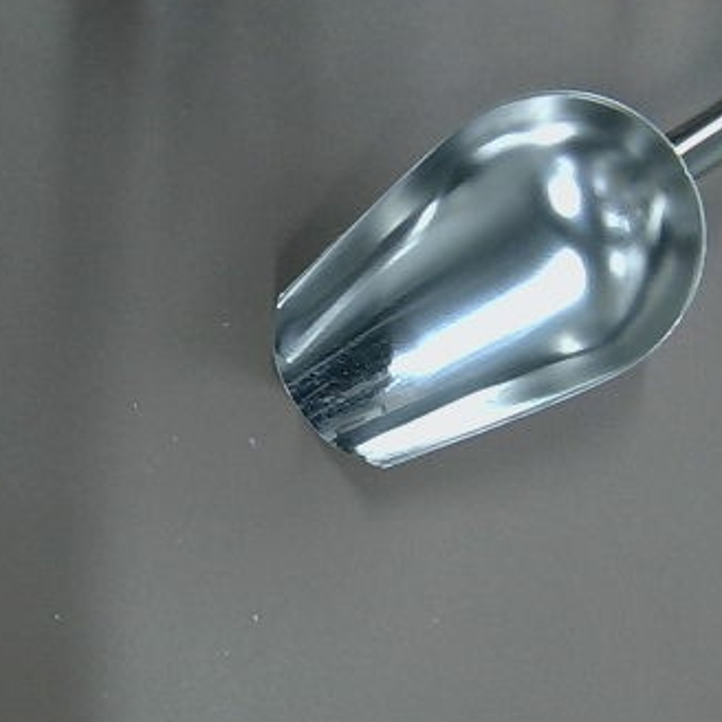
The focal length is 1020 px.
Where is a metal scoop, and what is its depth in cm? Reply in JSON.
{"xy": [531, 260], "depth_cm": 34.1}
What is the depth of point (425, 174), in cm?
33.6
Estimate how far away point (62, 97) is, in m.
0.360
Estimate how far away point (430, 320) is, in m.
0.344
